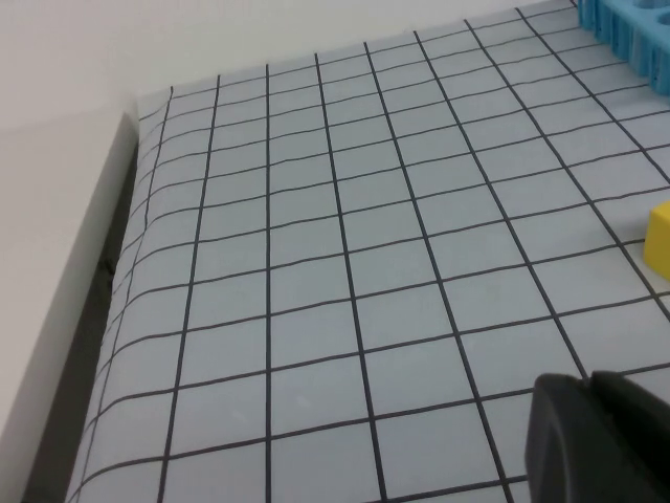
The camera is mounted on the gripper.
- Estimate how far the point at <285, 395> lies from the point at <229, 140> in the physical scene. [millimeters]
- The distance is about 257 millimeters.
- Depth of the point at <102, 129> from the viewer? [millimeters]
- Maybe 563 millimeters.
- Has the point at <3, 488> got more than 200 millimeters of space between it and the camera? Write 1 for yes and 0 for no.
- 1
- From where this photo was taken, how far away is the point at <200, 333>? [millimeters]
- The depth is 333 millimeters.
